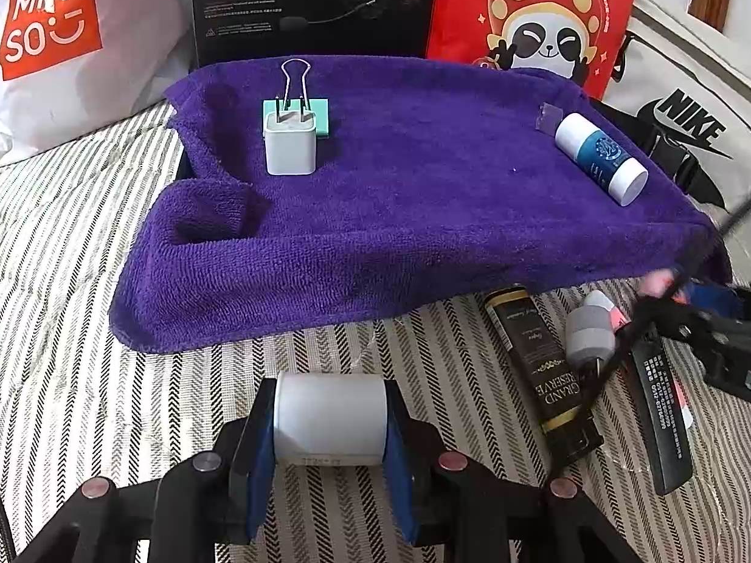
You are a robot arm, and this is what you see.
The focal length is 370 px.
The estimated depth of the white cylinder seen at (328, 419) from the camera is 9.4 cm.
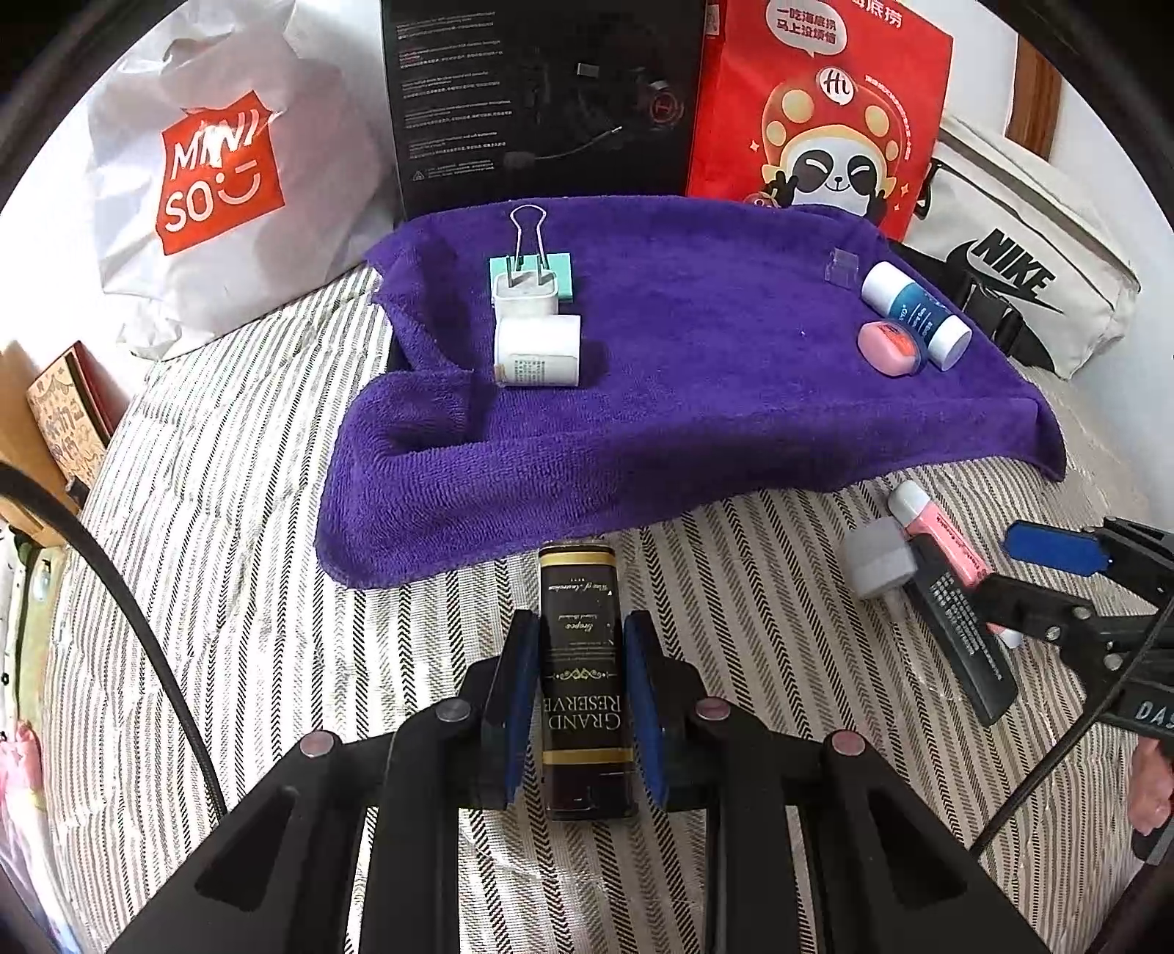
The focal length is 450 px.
The estimated depth of the white roll seen at (536, 349) from the camera is 15.3 cm.
